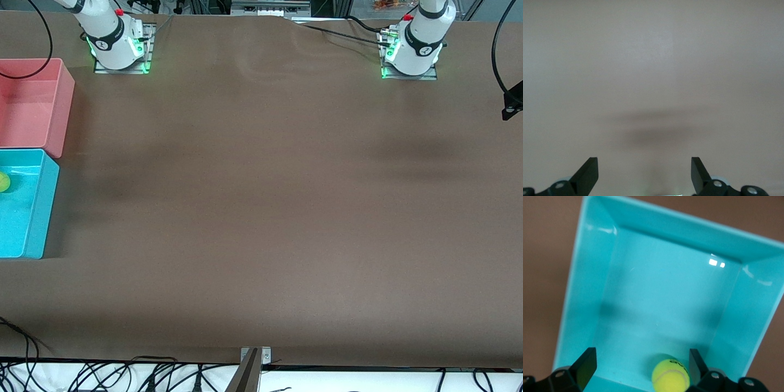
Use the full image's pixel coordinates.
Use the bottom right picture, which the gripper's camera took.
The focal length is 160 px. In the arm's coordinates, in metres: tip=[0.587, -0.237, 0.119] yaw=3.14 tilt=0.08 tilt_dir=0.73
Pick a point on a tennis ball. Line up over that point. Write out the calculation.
Tennis ball: pixel (670, 375)
Spot straight below the gripper: (651, 317)
Error right in the image: about 0.031 m
Error up in the image: about -0.075 m
Image right, in the arm's axes = (cos(yaw), sin(yaw)) = (cos(3.14), sin(3.14)) = (-1.000, 0.002)
Image up, in the arm's axes = (-sin(yaw), cos(yaw)) = (-0.002, -1.000)
Move = error right * image right + error up * image up = 0.031 * (-1.000, 0.002) + (-0.075) * (-0.002, -1.000) = (-0.031, 0.075) m
Goal = tip + move = (0.587, -0.237) + (-0.031, 0.075) = (0.556, -0.162) m
Distance to move = sqrt((-0.031)^2 + 0.075^2) = 0.081 m
Lined up before the move (within 0.02 m)? 0.081 >= 0.02, so no
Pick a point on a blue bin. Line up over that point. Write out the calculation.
Blue bin: pixel (588, 290)
Spot straight below the gripper: (651, 317)
Error right in the image: about -0.092 m
Error up in the image: about 0.054 m
Image right, in the arm's axes = (cos(yaw), sin(yaw)) = (cos(3.14), sin(3.14)) = (-1.000, 0.002)
Image up, in the arm's axes = (-sin(yaw), cos(yaw)) = (-0.002, -1.000)
Move = error right * image right + error up * image up = -0.092 * (-1.000, 0.002) + 0.054 * (-0.002, -1.000) = (0.092, -0.054) m
Goal = tip + move = (0.587, -0.237) + (0.092, -0.054) = (0.679, -0.291) m
Distance to move = sqrt(0.092^2 + (-0.054)^2) = 0.107 m
Lined up before the move (within 0.02 m)? 0.107 >= 0.02, so no
